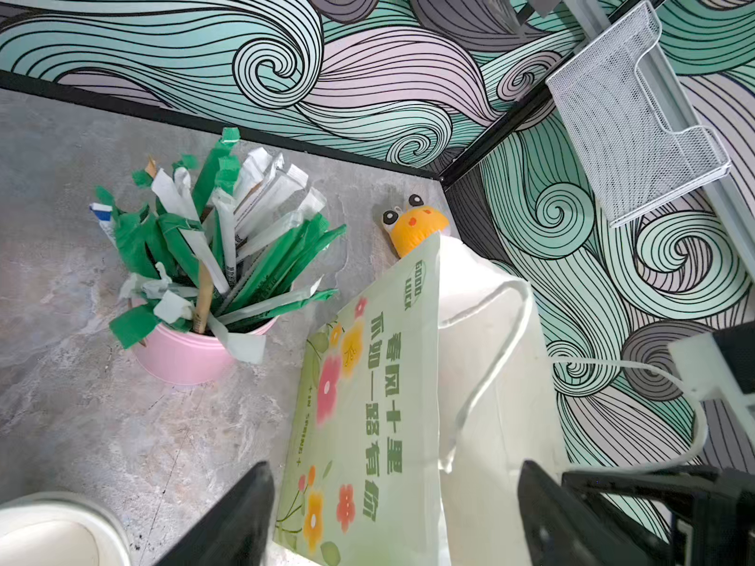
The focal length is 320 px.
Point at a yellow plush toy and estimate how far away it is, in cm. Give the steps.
Pixel: (410, 225)
Edge pixels: (389, 235), (437, 210)
Span in pixels = √((437 − 389)² + (235 − 210)²) = 54 px
Actual span ≈ 9.5 cm
Distance from the camera = focal length × actual span ÷ span in pixels = 320 × 9.5 ÷ 54 = 56.3 cm
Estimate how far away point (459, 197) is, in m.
0.829
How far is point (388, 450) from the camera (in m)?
0.206
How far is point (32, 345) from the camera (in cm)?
27.2
